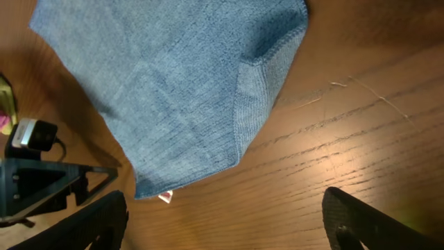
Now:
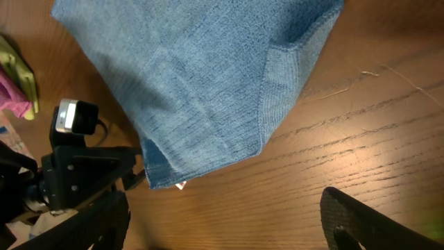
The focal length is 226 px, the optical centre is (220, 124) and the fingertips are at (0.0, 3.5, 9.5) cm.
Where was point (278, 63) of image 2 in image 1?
[247, 76]
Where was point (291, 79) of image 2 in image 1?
[259, 91]
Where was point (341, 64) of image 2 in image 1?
[312, 76]
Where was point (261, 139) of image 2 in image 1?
[237, 149]
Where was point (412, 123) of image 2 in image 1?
[378, 130]
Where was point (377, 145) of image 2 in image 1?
[349, 151]
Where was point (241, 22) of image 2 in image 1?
[218, 38]
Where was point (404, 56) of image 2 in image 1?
[367, 68]
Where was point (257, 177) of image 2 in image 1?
[240, 186]
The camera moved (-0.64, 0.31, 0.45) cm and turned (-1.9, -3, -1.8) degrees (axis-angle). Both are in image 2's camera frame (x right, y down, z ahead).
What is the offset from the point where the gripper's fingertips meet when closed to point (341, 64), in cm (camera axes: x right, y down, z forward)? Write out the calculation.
Match in image 1: (312, 76)
Lens distortion: small, but the parallax is too slight for a reliable depth
Depth by eye ≈ 15.0 cm
Right of the camera ≈ 8.2 cm
Down from the camera ≈ -4.0 cm
From the fingertips = (right, down, depth) - fingertips = (8.2, -4.0, 15.0) - (0.0, 3.5, 9.5) = (8.2, -7.5, 5.5) cm
Between the fingers? no
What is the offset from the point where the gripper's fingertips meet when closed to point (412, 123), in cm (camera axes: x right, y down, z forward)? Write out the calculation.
Match in image 1: (378, 130)
Lens distortion: small
Without the rotation = (378, 130) rotated by (1.9, 3, 1.8) degrees = (396, 128)
Shift in x = 396 - 412 = -16 px
Pixels from centre = 396 - 220 = 176 px
Depth = (focal length · move right - pixels from centre · move ahead) / shift = (226 · (-0.64) - 176 · 0.45) / (-16) = (-144.64 - 79.2) / (-16) = -223.84 / (-16) = 14.0 cm
Right of the camera ≈ 12.1 cm
Down from the camera ≈ 0.0 cm
From the fingertips = (right, down, depth) - fingertips = (12.1, 0.0, 14.0) - (0.0, 3.5, 9.5) = (12.1, -3.5, 4.5) cm
Between the fingers? no
